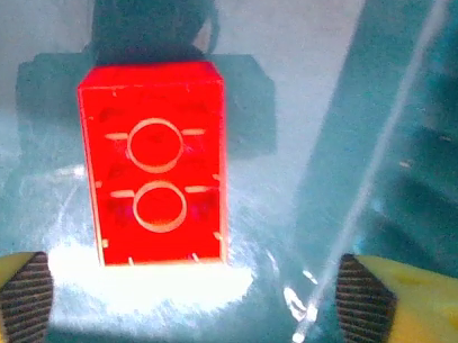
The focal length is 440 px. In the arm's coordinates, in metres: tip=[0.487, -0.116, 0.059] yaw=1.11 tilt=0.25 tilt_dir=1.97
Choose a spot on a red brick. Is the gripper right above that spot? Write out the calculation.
Red brick: pixel (152, 164)
Spot straight below the gripper: (184, 239)
Error right in the image ≈ -0.007 m
Error up in the image ≈ 0.020 m
Image right, in the arm's axes = (cos(yaw), sin(yaw)) = (cos(1.11), sin(1.11)) = (0.445, 0.896)
Image up, in the arm's axes = (-sin(yaw), cos(yaw)) = (-0.896, 0.445)
Move = error right × image right + error up × image up = -0.007 × (0.445, 0.896) + 0.020 × (-0.896, 0.445) = (-0.021, 0.003) m
New position = tip + move = (0.487, -0.116) + (-0.021, 0.003) = (0.466, -0.113) m
Distance to move = √((-0.021)² + 0.003²) = 0.021 m
Lined up (within 0.02 m)? 0.021 ≥ 0.02, so no
